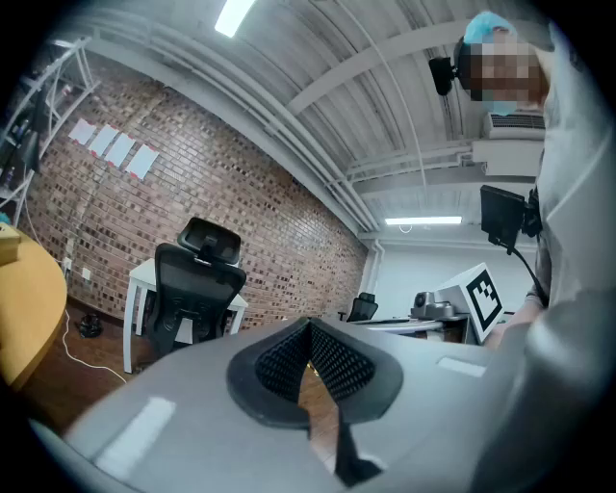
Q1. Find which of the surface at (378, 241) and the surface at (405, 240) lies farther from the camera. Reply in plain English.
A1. The surface at (378, 241) is the farther one.

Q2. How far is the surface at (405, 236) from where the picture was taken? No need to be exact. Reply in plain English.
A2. The depth is 2.6m.

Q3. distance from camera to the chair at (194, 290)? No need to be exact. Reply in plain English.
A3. The depth is 0.7m.

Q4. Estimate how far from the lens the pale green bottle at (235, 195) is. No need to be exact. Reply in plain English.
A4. I can't answer that: there isn't a pale green bottle in the photo.

